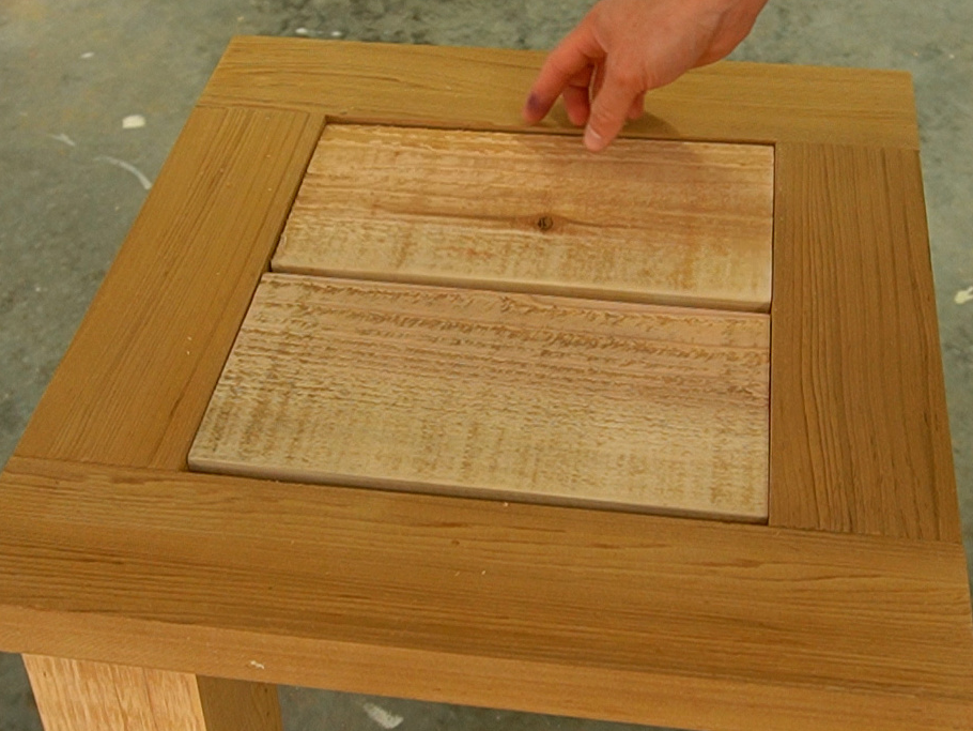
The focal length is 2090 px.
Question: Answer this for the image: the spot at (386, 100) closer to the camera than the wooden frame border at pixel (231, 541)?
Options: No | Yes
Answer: No

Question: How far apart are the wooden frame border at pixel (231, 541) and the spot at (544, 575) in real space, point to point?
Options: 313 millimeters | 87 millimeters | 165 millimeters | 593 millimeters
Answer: 165 millimeters

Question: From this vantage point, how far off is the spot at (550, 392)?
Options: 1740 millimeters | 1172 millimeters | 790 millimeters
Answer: 1172 millimeters

